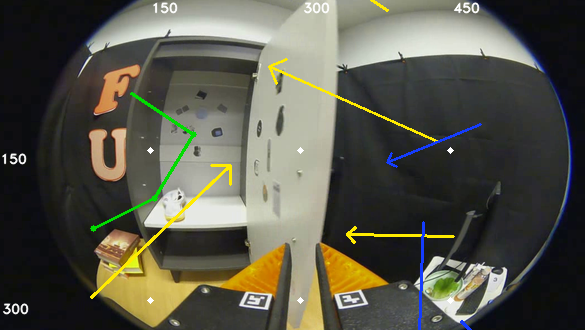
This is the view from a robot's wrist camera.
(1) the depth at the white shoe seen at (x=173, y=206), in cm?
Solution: Somewhere near 44.9 centimeters.
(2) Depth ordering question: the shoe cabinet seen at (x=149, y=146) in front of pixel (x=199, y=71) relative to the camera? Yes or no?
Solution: yes
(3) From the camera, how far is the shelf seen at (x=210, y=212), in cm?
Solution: 56.9 centimeters, roughly.
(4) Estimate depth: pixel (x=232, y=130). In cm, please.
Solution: Its depth is about 74.8 centimeters.
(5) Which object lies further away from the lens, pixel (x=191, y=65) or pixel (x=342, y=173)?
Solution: Pixel (x=342, y=173), it's more distant.
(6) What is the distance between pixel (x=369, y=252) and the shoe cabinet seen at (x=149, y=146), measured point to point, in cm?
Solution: About 137.9 centimeters apart.
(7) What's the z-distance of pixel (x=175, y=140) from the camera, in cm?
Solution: 63.6 centimeters.
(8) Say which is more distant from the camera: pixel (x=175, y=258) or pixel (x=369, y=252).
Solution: Farther: pixel (x=369, y=252)
